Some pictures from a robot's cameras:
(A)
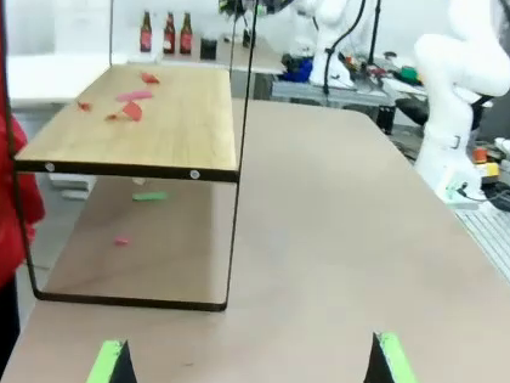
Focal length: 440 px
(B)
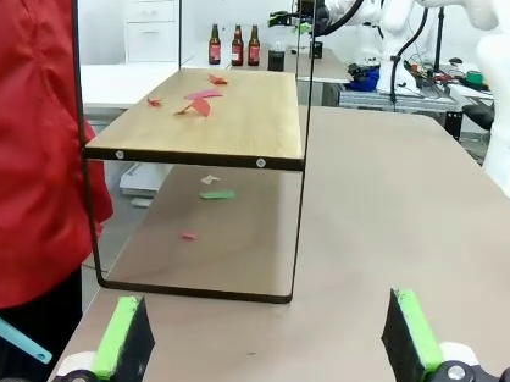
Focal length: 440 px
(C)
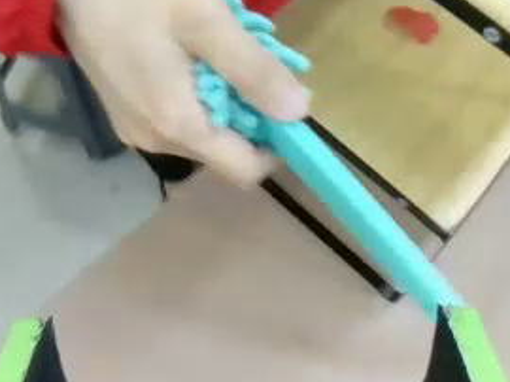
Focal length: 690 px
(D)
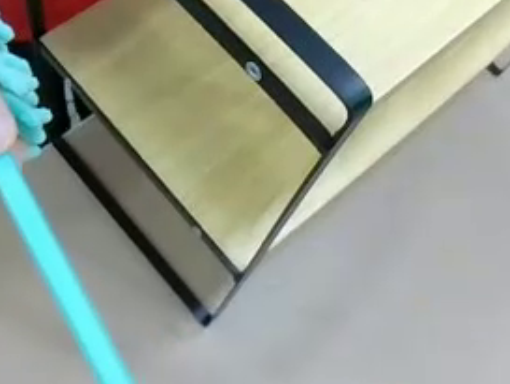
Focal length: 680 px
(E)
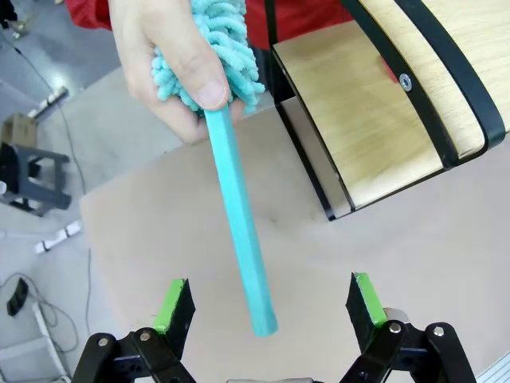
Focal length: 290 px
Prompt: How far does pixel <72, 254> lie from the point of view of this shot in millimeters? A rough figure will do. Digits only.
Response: 1372

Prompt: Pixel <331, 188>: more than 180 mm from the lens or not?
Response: yep

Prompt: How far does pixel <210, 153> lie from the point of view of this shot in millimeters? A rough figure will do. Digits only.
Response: 453

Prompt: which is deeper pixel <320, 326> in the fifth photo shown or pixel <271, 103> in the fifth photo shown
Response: pixel <271, 103> in the fifth photo shown

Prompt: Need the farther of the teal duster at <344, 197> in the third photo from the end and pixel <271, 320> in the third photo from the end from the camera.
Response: pixel <271, 320> in the third photo from the end

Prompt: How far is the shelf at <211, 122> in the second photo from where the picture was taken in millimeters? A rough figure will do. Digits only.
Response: 457

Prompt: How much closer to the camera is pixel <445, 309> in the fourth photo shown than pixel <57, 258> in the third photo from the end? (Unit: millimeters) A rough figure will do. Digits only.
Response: 927

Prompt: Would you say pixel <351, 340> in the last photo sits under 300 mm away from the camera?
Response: nope

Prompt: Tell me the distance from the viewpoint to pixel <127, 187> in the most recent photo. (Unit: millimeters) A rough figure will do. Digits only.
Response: 460

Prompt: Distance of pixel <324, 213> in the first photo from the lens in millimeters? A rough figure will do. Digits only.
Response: 657

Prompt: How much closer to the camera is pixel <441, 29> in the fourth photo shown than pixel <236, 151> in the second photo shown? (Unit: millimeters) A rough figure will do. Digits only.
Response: 139

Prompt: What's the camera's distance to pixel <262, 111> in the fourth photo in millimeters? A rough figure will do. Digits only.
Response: 424

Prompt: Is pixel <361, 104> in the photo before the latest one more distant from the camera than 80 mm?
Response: yep

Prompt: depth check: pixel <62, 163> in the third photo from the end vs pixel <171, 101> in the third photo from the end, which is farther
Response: pixel <62, 163> in the third photo from the end

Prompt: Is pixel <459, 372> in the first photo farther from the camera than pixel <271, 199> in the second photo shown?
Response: nope

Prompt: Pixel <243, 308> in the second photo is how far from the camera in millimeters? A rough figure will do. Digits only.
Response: 439

